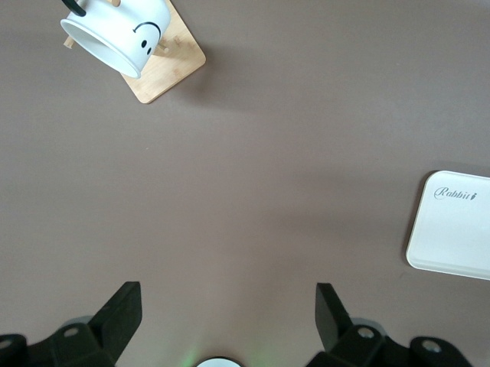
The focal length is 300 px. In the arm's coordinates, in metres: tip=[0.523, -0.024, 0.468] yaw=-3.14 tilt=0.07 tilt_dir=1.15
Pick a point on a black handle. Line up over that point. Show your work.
Black handle: at (79, 11)
Where the gripper would land: (249, 181)
Offset right in the image ~ -0.162 m
Offset up in the image ~ 0.218 m
Image right, in the arm's axes = (cos(yaw), sin(yaw)) = (cos(-3.14), sin(-3.14)) = (-1.000, -0.002)
Image up, in the arm's axes = (-sin(yaw), cos(yaw)) = (0.002, -1.000)
Move = offset right * image right + offset up * image up = -0.162 * (-1.000, -0.002) + 0.218 * (0.002, -1.000) = (0.162, -0.218) m
Target = tip + move = (0.523, -0.024) + (0.162, -0.218) = (0.685, -0.242) m
Distance to move = sqrt(0.162**2 + (-0.218)**2) = 0.272 m
Lined up already (within 0.02 m)? 0.272 >= 0.02, so no
